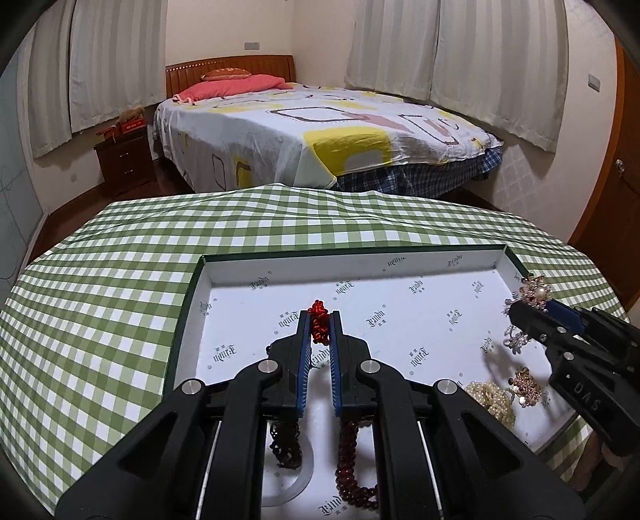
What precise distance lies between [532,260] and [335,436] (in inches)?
14.19

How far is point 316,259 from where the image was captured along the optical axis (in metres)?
0.212

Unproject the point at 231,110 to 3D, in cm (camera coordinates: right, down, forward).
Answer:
(-27.4, -45.6, 62.6)

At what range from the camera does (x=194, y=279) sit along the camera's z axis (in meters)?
0.179

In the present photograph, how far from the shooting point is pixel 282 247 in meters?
0.260

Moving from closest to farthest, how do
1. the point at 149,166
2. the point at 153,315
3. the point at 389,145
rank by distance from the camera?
the point at 153,315 → the point at 389,145 → the point at 149,166

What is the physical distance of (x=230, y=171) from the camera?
60.9cm

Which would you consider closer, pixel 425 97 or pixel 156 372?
pixel 156 372

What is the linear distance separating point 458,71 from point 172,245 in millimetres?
1720

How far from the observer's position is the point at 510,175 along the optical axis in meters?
1.156

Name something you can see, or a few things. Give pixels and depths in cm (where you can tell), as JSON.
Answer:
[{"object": "red knotted cord", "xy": [319, 320]}, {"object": "shallow white-lined tray", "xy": [360, 262], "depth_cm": 21.9}, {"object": "green-checked cloth", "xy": [120, 304], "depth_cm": 18.8}]

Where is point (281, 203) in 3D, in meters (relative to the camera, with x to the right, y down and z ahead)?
(-0.056, -0.080, 0.347)

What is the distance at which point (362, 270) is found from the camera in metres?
0.225

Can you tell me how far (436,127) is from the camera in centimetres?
81.3

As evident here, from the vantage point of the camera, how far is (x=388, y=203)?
0.393m

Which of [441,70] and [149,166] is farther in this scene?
[149,166]

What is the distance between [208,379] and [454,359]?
0.625 feet

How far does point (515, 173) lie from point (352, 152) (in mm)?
1394
